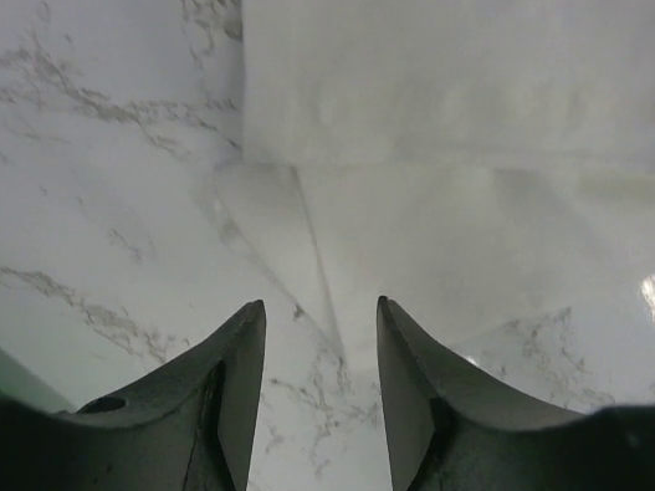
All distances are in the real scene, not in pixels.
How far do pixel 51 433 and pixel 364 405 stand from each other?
239 mm

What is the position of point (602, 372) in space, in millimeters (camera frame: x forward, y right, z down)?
(251, 142, 66)

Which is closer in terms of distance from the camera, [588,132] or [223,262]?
[588,132]

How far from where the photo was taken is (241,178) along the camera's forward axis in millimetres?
205

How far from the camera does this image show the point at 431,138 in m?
0.19

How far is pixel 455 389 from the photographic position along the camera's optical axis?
81 millimetres

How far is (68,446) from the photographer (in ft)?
0.14

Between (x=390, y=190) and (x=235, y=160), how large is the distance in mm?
66

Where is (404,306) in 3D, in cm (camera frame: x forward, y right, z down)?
(23.4, 3.7, 2.9)

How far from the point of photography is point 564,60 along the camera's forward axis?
0.17 metres

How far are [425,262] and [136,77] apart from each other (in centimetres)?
14.4

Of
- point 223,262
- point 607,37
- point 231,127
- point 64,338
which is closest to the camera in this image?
point 607,37

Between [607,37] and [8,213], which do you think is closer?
[607,37]

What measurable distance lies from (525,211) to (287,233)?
10.3 cm

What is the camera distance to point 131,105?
0.19 metres

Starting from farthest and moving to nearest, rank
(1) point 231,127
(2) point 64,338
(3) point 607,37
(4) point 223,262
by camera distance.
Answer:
(2) point 64,338
(4) point 223,262
(1) point 231,127
(3) point 607,37

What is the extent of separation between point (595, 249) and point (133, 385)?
0.601 feet

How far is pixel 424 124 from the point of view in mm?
186

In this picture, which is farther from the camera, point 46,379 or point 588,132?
point 46,379

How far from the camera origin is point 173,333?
0.24 meters

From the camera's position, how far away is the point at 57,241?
0.722 ft

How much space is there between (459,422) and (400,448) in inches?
1.73

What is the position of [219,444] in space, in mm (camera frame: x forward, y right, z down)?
(83, -19, 34)
